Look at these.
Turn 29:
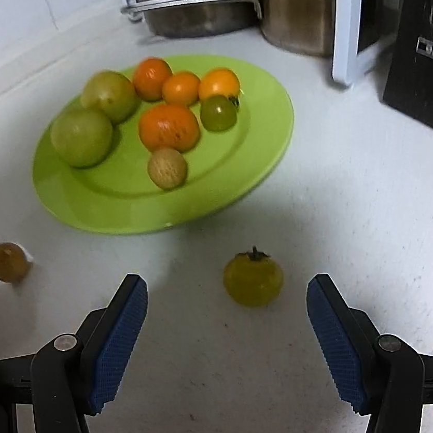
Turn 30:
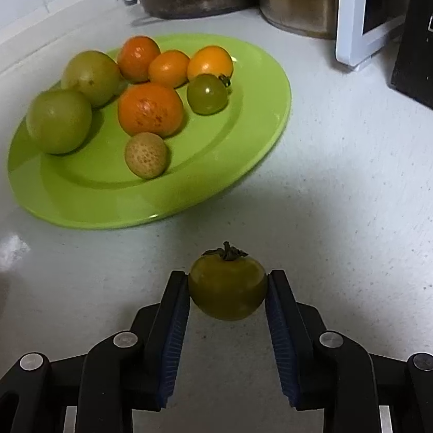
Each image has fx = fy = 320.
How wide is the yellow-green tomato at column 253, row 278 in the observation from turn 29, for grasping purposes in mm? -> about 29mm
